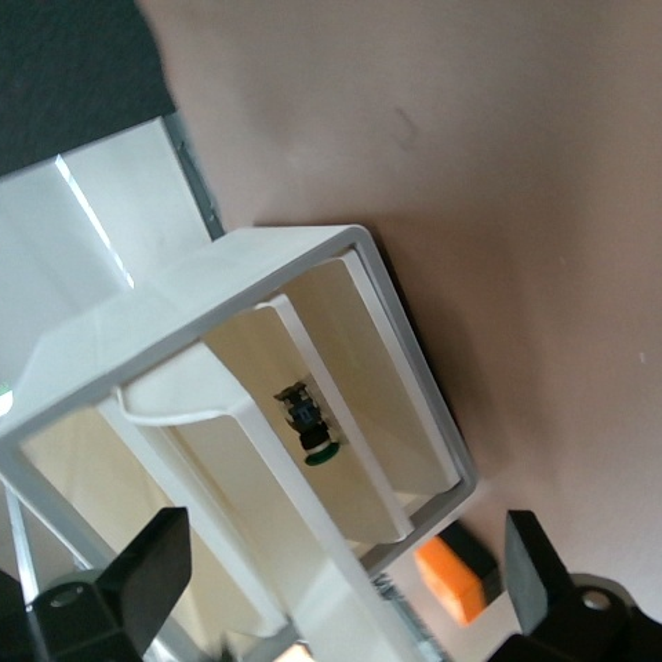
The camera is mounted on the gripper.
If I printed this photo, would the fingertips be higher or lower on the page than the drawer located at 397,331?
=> lower
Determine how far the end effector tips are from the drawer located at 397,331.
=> 11 inches
